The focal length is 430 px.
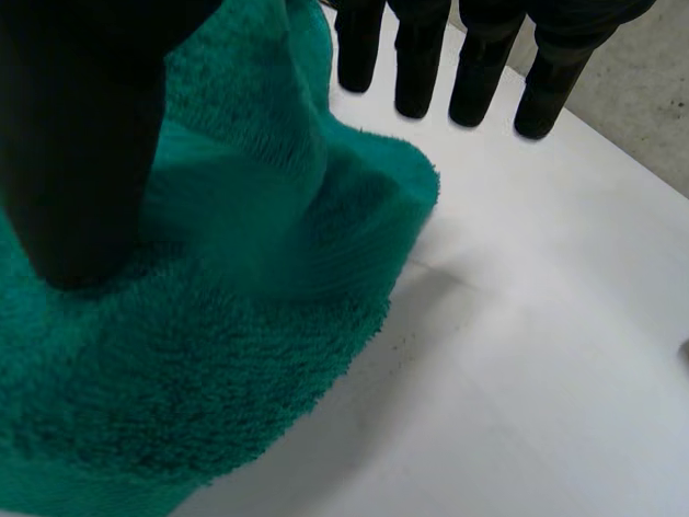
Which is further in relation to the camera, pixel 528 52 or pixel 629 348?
pixel 528 52

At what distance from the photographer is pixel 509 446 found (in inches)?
6.66

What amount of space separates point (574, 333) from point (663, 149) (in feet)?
1.52

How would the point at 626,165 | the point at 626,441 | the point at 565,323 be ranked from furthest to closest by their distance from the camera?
the point at 626,165
the point at 565,323
the point at 626,441

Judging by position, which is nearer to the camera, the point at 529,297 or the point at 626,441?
the point at 626,441

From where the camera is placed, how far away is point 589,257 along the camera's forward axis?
30.6 centimetres

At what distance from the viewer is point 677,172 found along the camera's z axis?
1.807 feet

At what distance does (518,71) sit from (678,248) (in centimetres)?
37.1

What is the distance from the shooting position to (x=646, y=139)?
0.56 meters

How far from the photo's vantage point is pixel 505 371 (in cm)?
19.6

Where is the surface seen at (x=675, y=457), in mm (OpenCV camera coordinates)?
(154, 93, 202)

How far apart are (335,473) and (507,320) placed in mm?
127

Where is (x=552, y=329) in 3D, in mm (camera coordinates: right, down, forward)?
(111, 38, 231)

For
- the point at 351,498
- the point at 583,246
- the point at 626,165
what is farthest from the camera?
the point at 626,165

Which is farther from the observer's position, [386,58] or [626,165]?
[626,165]

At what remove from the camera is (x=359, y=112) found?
1.032ft

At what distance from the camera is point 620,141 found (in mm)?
584

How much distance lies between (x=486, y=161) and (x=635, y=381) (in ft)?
0.63

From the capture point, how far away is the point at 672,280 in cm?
33.8

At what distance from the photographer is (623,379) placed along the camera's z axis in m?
0.23

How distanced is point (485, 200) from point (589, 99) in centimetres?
42.2

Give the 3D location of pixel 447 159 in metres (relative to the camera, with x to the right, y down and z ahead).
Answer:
(0.076, -0.074, 0.320)

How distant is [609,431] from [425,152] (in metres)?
0.20
